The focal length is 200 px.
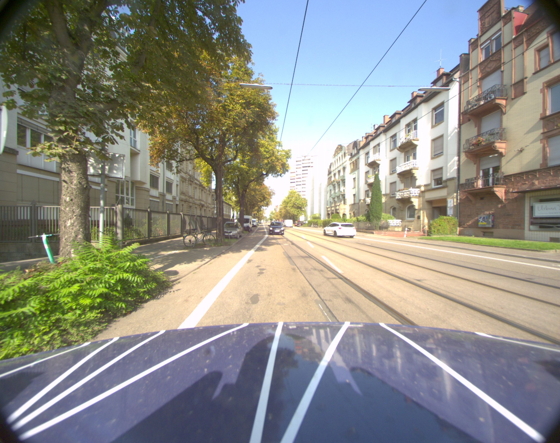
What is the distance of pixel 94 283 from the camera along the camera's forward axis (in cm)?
308

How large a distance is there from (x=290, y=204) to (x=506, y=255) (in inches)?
2651

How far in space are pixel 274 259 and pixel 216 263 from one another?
7.75ft

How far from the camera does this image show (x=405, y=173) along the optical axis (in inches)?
1022

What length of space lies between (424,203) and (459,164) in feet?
17.0

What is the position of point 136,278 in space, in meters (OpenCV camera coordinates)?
(-2.81, 1.07, 3.83)

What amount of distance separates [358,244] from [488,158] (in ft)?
48.5

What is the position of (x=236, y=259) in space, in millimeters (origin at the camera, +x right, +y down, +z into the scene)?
(-1957, 1592, 8718)

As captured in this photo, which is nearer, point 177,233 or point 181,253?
point 181,253

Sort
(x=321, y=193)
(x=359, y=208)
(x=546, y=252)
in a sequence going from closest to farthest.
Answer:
1. (x=546, y=252)
2. (x=359, y=208)
3. (x=321, y=193)

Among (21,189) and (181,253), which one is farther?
(21,189)

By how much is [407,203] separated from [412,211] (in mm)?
1277

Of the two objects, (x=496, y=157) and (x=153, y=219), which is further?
(x=496, y=157)

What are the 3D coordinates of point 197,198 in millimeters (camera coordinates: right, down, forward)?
(-16159, -4779, 37814)

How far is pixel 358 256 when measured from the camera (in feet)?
29.3

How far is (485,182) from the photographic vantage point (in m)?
19.2

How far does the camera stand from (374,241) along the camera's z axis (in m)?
16.6

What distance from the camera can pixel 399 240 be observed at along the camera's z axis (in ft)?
55.6

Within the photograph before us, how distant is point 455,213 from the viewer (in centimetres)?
1945

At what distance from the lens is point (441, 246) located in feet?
43.3

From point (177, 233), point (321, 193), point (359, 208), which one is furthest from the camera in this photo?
point (321, 193)

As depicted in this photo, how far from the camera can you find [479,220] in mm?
17164

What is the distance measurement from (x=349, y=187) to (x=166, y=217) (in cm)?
3854
